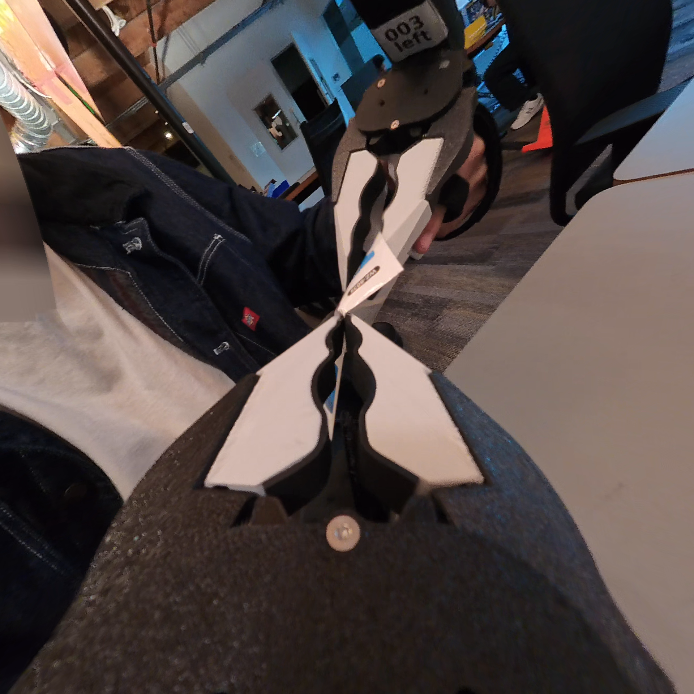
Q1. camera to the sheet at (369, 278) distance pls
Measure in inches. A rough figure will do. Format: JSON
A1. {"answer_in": 6}

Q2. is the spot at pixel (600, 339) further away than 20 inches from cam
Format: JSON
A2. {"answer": false}

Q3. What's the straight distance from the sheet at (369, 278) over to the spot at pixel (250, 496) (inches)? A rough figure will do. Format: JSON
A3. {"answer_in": 5}

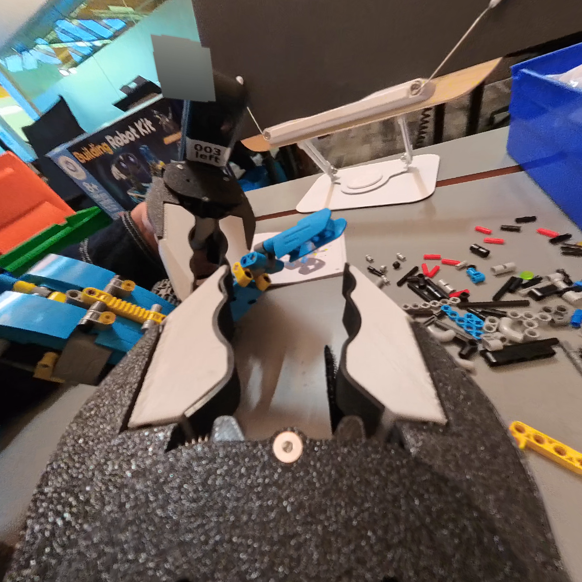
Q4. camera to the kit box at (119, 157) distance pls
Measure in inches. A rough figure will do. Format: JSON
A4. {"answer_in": 17}

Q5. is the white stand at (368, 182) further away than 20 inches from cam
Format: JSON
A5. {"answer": false}

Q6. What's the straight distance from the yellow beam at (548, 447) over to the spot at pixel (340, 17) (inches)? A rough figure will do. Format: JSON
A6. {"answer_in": 16}

